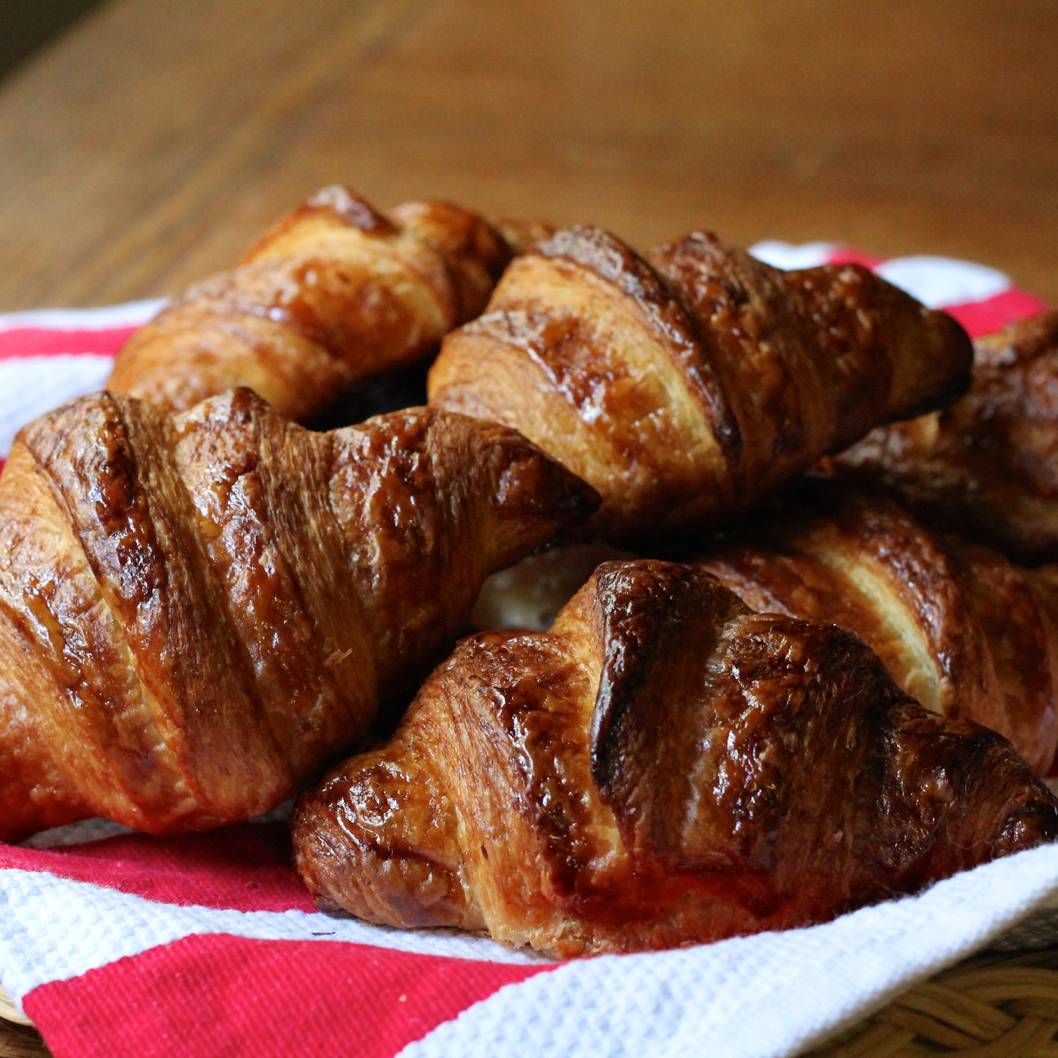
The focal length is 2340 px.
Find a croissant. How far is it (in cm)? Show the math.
Pixel: (661, 782)
Endpoints: (299, 801), (1023, 763)
Size in the image = √((1023 − 299)² + (801 − 763)²) = 725 px
Physical size ≈ 12.8 cm
Depth = focal length × physical size ÷ size in the image = 2340 × 12.8 ÷ 725 = 41.3 cm
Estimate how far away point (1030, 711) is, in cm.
46.3
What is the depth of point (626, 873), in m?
0.404
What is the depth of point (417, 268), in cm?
53.2
